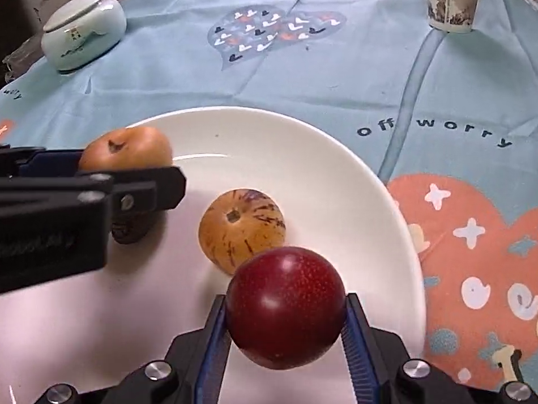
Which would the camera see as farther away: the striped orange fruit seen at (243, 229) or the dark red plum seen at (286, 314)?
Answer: striped orange fruit
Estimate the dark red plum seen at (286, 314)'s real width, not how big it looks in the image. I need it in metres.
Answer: 0.037
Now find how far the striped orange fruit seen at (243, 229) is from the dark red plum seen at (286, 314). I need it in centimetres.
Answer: 6.5
